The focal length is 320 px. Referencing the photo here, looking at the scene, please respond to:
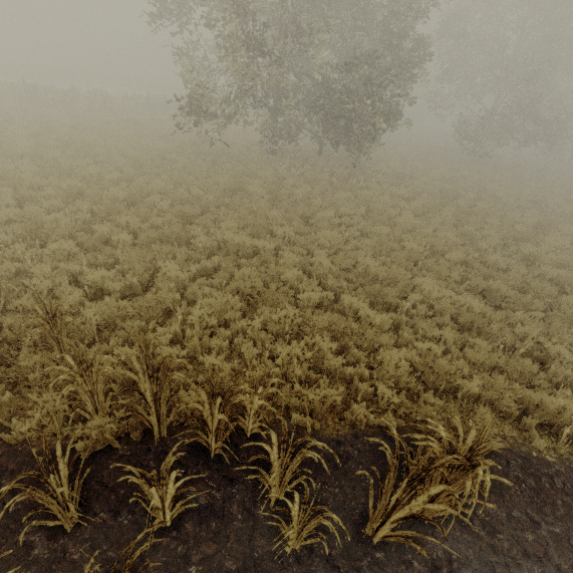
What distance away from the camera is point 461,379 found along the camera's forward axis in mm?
5759

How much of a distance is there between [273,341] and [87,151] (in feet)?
49.6

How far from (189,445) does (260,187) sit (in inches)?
466

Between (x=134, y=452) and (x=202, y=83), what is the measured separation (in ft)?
51.0

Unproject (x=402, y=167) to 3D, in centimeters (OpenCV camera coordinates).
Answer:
(832, -856, 2308)

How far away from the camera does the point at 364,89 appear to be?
1465 cm

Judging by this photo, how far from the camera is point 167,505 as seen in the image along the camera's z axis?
3.38 meters

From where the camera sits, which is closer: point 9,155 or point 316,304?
point 316,304

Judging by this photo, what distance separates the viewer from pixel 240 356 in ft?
19.6

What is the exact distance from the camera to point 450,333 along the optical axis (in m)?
6.75

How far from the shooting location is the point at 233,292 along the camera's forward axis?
7.04 m

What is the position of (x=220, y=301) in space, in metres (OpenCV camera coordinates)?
(-1.27, 0.29, 6.09)

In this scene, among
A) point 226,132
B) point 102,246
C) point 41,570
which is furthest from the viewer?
point 226,132

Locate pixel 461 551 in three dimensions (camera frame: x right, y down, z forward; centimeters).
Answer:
(208, 316, 389)

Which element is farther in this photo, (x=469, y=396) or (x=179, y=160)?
(x=179, y=160)

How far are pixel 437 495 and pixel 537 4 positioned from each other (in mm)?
34696

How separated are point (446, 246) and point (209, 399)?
10.3 metres

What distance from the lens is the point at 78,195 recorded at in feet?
35.2

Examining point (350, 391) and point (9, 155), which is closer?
point (350, 391)

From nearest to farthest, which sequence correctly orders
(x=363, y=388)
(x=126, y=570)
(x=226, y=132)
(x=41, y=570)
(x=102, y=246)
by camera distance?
(x=126, y=570)
(x=41, y=570)
(x=363, y=388)
(x=102, y=246)
(x=226, y=132)

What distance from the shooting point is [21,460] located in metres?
3.99

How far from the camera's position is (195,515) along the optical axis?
3787 mm

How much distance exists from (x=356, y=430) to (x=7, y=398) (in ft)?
16.4
